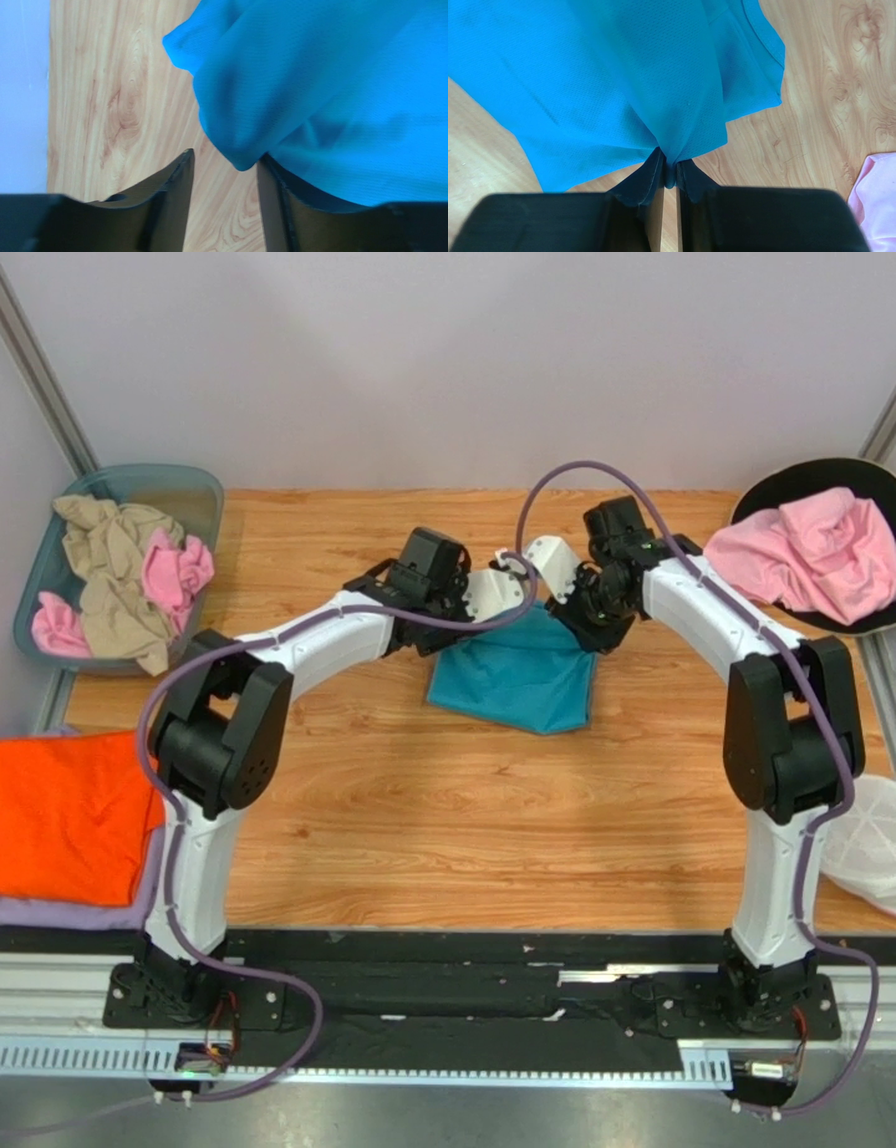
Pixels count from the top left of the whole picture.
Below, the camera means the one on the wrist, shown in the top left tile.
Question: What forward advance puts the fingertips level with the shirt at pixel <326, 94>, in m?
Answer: about 0.021 metres

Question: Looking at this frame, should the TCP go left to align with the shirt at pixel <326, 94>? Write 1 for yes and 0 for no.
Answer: 0

